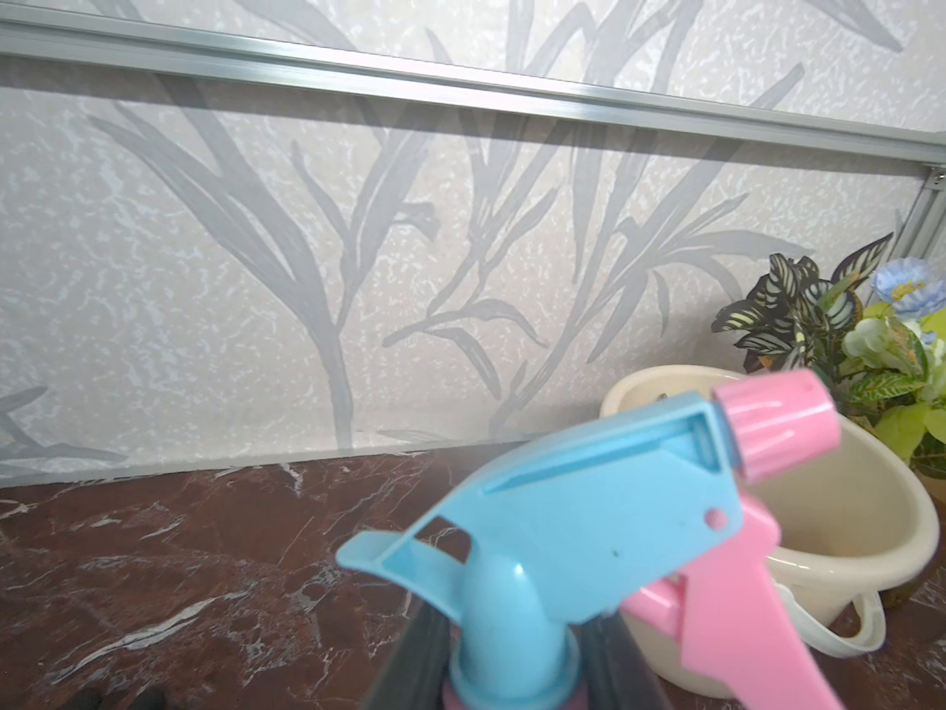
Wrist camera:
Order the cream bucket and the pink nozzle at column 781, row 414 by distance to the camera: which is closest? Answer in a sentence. The pink nozzle is nearer.
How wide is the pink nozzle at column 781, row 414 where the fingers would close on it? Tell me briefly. Approximately 15 mm.
